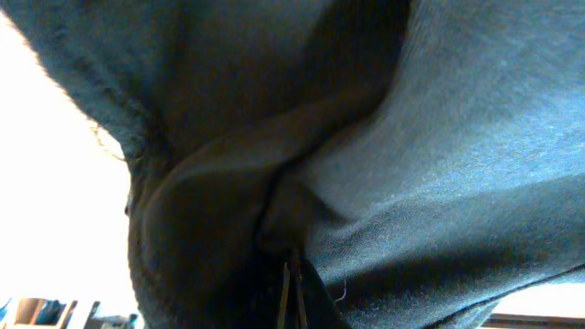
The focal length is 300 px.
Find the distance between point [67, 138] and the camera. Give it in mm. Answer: 138 millimeters
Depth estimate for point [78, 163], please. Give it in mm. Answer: 153 millimeters
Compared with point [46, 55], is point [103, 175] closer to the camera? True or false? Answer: false
